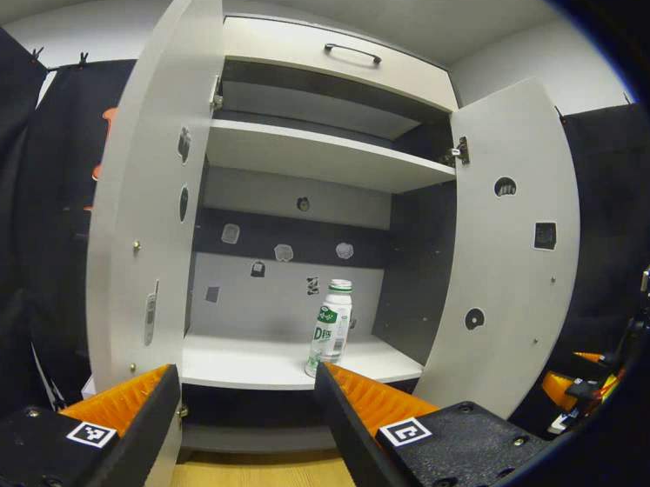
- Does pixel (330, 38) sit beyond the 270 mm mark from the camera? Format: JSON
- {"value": true}
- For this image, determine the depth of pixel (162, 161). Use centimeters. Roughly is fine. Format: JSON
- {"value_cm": 16}
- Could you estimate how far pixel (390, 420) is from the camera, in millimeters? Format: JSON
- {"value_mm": 88}
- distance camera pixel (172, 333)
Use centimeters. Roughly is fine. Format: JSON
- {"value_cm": 26}
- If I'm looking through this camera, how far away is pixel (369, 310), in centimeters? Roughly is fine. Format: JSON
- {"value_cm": 76}
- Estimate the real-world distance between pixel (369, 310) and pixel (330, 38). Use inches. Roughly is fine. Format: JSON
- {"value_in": 30}
